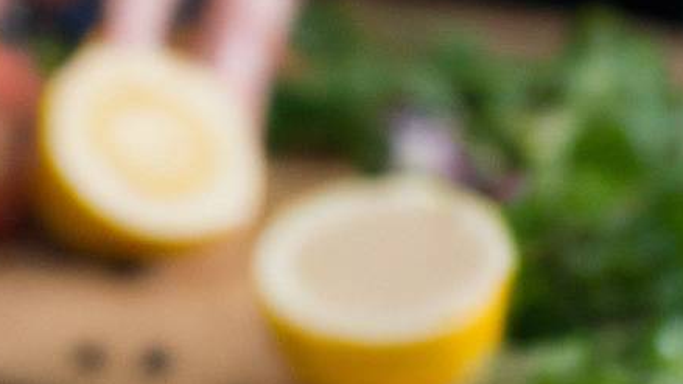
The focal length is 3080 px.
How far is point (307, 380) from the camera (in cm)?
77.3
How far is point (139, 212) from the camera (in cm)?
85.1
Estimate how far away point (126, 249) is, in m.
0.865
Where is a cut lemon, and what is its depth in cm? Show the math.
Pixel: (386, 288)
Endpoints: (265, 310), (514, 265)
Size in pixels = √((514 - 265)² + (310 - 265)²) = 253 px
True size ≈ 6.3 cm
Distance = focal length × true size / size in pixels = 3080 × 6.3 / 253 = 76.7 cm
